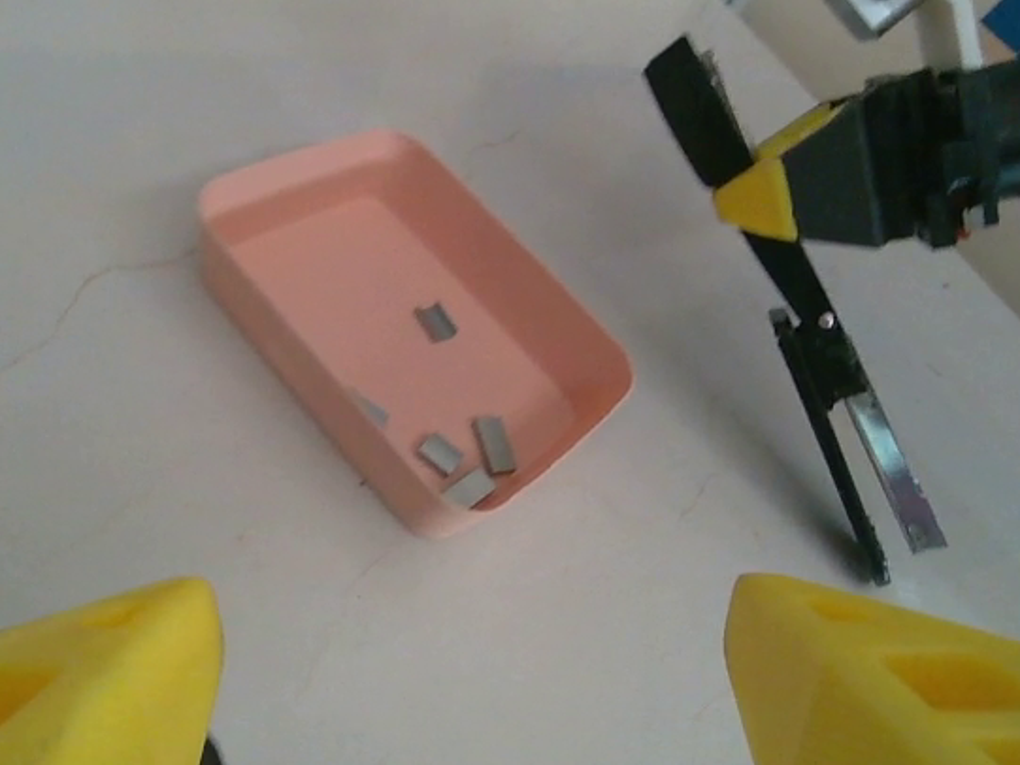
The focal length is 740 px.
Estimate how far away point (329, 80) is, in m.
0.449
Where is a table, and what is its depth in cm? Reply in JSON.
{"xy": [83, 74], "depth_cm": 37.4}
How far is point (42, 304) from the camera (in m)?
0.293
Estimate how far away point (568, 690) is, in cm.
28.6
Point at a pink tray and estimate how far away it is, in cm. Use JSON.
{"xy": [291, 191], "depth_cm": 34.7}
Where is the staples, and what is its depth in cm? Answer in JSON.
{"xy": [500, 445], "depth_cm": 33.4}
